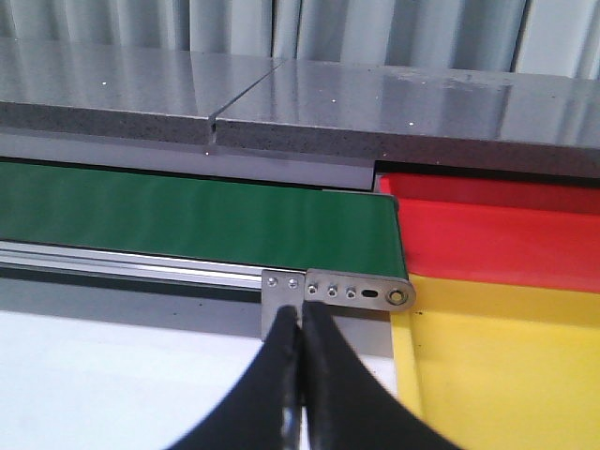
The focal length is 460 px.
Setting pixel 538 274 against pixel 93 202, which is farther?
pixel 538 274

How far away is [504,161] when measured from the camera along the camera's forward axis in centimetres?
58.2

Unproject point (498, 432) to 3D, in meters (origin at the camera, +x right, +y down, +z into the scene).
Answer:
(0.130, 0.141, 0.301)

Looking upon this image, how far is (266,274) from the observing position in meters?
0.345

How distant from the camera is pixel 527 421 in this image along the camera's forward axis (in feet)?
1.017

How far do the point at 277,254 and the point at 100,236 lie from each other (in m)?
0.144

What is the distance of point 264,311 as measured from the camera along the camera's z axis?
0.358m

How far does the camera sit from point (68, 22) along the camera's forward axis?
1245mm

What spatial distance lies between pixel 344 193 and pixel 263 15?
83.6cm

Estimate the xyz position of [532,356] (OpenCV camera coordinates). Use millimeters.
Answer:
(184, 112, 365)

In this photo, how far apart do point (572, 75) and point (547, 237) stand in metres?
0.748

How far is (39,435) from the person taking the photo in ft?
0.956

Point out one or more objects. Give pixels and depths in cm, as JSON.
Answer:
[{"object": "yellow tray", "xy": [506, 367], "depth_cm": 35.3}]

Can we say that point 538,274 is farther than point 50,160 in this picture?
No

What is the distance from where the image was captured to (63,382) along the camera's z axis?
33.0 centimetres

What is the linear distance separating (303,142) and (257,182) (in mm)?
98

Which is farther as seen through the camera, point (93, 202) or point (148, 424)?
point (93, 202)

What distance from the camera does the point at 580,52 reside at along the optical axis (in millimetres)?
1074
